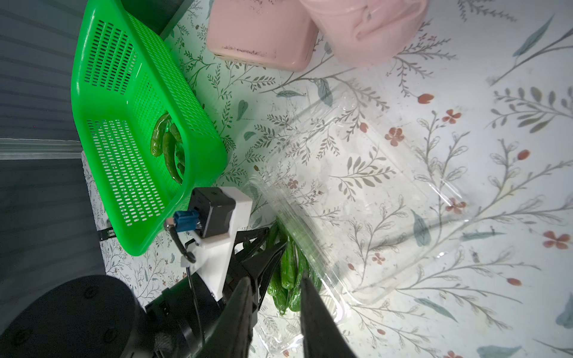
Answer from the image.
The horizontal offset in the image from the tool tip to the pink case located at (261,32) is 22 mm left.
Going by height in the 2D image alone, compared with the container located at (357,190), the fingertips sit lower.
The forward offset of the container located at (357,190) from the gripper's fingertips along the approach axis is 137 mm.
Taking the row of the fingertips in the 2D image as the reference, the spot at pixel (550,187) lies above it.
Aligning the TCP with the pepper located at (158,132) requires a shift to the left.
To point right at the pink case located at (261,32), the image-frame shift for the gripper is up.
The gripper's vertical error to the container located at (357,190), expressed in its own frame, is 30 mm down.
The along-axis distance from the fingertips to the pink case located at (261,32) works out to 230 mm.
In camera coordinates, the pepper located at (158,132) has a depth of 393 mm.
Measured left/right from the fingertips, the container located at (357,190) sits 90 mm right.
